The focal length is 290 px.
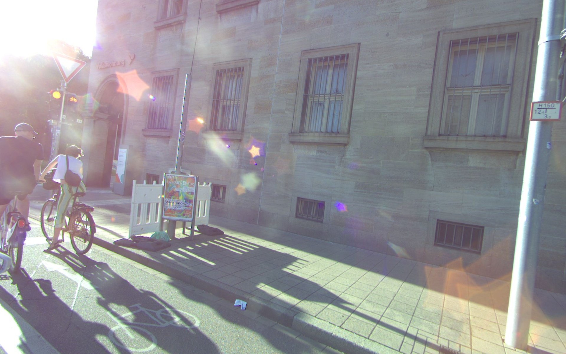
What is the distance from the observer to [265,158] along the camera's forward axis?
27.5 feet

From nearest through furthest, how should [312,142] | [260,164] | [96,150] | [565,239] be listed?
[565,239] < [312,142] < [260,164] < [96,150]

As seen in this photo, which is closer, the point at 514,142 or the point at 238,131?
the point at 514,142

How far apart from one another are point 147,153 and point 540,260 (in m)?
11.6

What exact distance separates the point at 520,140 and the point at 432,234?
89.8 inches

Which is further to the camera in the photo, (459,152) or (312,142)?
(312,142)

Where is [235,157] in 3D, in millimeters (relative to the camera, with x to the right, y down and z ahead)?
(-1514, -817, 8958)

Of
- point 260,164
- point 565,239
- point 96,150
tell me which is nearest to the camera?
point 565,239

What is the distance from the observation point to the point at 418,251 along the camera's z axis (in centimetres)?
619

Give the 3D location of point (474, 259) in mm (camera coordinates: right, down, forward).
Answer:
(3698, 1398, 5664)

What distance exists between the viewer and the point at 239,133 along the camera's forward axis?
8.77 metres

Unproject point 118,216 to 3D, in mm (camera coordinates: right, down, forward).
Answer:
(-4445, 821, 7791)

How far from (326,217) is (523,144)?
415 centimetres

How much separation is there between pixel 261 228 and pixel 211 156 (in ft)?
10.1

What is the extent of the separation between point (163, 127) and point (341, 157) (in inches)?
281

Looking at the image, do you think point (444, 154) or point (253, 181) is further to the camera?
point (253, 181)

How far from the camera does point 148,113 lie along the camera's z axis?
11.3m

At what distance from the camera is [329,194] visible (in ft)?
23.9

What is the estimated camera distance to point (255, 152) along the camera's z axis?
28.2 feet

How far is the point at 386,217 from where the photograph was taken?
658 cm

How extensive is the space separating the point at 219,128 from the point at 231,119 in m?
0.60

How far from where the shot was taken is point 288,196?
7946 millimetres

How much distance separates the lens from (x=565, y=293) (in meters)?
4.95
